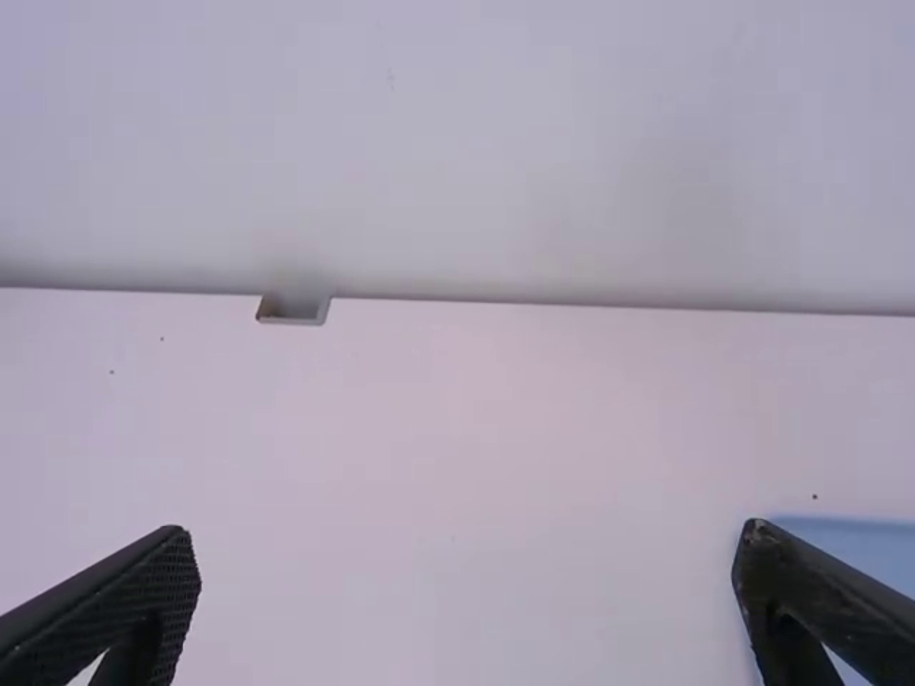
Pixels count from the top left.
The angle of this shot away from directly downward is 36 deg.
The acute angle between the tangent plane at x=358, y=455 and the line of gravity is 90 deg.
